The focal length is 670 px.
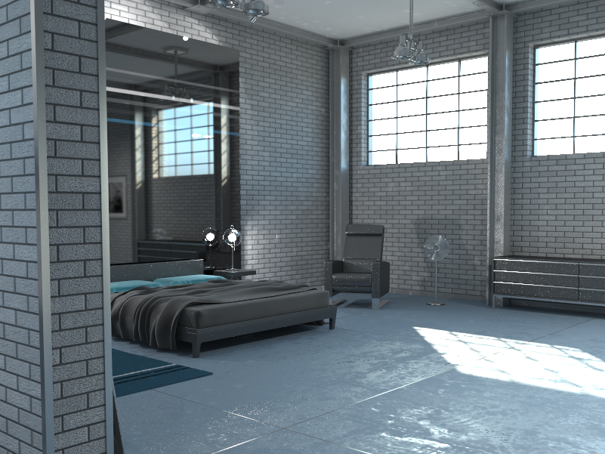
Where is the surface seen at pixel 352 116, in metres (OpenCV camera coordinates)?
(0.81, -1.79, 10.92)

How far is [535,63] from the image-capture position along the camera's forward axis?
8977mm

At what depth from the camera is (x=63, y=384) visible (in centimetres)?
283

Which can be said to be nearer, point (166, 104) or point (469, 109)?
point (166, 104)

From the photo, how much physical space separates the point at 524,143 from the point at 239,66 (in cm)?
407

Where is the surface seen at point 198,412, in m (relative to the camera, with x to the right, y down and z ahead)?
(-0.67, 1.19, 4.29)

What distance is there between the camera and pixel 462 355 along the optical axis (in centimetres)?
591

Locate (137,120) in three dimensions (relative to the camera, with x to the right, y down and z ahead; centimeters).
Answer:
(-197, -127, 815)

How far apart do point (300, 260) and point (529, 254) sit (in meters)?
3.47

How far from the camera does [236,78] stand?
9.29 meters

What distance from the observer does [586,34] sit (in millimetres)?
8400

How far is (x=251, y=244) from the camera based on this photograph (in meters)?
9.73

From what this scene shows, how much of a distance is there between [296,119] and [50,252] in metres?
7.87

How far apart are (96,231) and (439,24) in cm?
776

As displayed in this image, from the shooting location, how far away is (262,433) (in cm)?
387

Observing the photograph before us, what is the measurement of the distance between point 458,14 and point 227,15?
10.4 ft

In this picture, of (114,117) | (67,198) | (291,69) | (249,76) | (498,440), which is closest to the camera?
(67,198)

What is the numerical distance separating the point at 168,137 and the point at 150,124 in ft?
0.95

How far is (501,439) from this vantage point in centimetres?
372

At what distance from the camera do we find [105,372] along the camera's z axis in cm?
297

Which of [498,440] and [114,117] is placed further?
[114,117]

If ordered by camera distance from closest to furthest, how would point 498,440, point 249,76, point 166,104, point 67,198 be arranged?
point 67,198
point 498,440
point 166,104
point 249,76

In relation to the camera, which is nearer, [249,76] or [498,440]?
[498,440]
